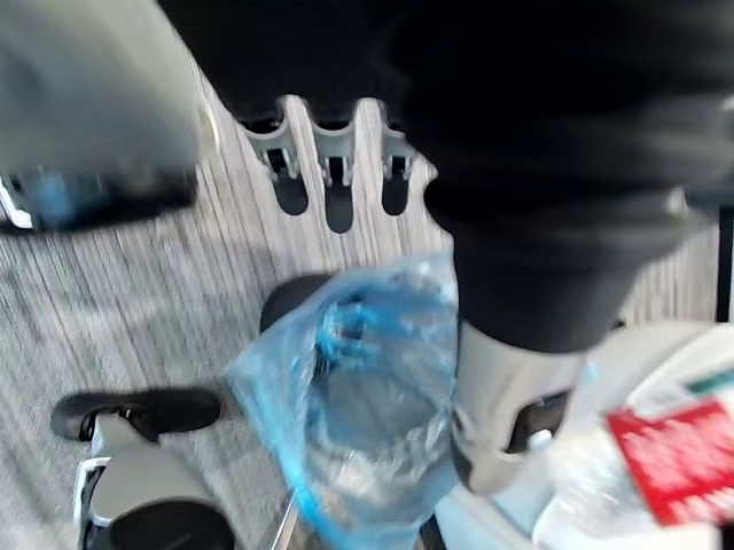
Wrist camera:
closest between the spot at pixel column 348, row 169 and the spot at pixel column 522, row 487: The spot at pixel column 348, row 169
the spot at pixel column 522, row 487 to the spot at pixel column 563, row 492 dist: 2.1 in
the spot at pixel column 150, row 390 to the spot at pixel column 497, row 423 dist: 22.2 in
